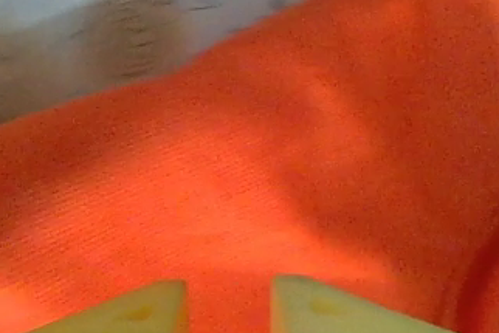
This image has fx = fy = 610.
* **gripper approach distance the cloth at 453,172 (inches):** 3.6
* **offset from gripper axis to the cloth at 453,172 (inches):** 2.8 right, 1.4 down
